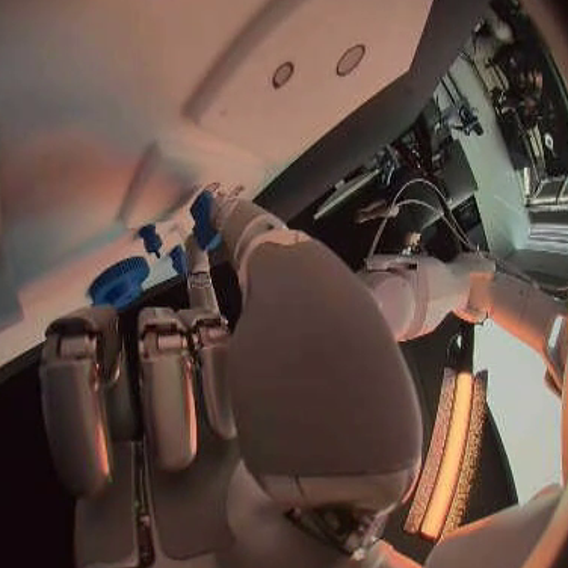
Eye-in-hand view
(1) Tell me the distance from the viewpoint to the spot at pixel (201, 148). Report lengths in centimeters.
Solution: 9.2 centimeters
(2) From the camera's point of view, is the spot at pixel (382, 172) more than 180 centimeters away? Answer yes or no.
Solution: No
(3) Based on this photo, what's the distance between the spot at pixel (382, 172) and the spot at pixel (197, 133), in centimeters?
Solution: 149.0 centimeters
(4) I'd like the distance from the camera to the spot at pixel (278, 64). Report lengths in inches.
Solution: 2.8 inches
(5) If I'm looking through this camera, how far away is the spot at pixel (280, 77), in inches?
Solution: 3.1 inches
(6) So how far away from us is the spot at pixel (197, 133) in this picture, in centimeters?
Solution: 8.3 centimeters
